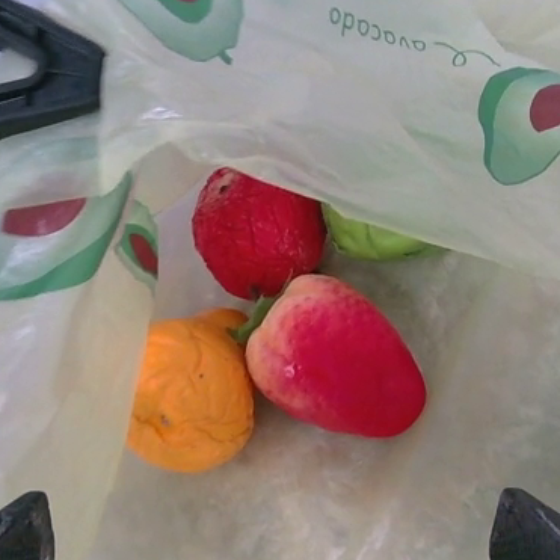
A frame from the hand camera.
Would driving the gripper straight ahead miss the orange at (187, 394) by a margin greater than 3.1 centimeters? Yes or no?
Yes
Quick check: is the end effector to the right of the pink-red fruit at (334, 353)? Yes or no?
No
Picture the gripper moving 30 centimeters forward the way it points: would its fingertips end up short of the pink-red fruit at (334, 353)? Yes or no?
No
